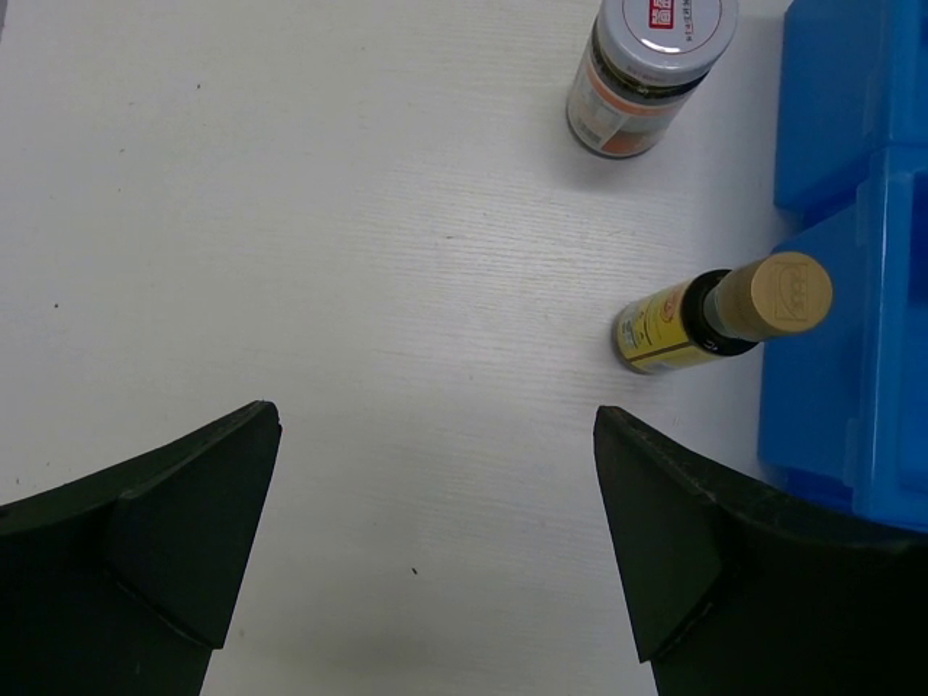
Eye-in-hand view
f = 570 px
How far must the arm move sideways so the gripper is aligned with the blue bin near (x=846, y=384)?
18 centimeters to the right
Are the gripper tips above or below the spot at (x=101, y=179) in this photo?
below
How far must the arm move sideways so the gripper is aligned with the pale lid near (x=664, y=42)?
10 centimeters to the right
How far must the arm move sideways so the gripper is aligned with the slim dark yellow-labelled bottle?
10 centimeters to the right
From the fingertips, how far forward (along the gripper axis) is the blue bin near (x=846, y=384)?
around 7 centimeters
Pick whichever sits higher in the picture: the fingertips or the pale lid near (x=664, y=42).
the pale lid near (x=664, y=42)
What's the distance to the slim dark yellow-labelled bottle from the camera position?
around 21 centimeters
